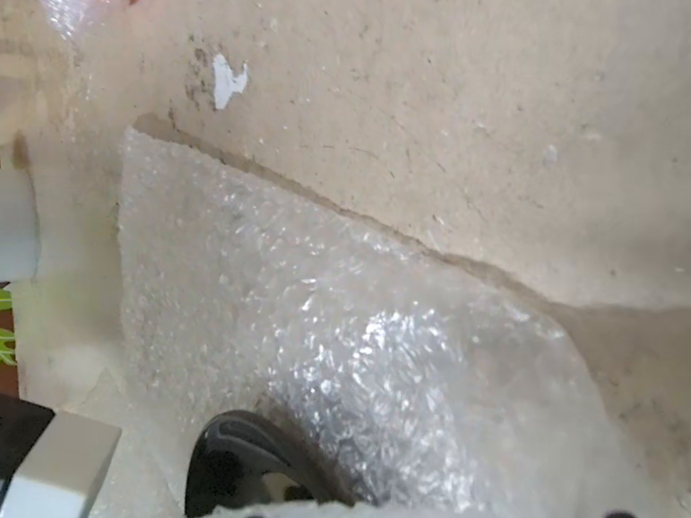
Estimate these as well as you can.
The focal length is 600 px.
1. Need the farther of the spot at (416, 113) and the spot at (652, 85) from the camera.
the spot at (416, 113)
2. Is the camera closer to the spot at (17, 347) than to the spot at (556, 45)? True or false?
false
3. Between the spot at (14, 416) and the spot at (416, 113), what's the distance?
14.9cm
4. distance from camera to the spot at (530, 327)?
13.4cm
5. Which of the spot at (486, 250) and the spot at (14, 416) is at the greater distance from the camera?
the spot at (14, 416)
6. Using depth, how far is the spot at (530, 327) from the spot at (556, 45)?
5.8cm
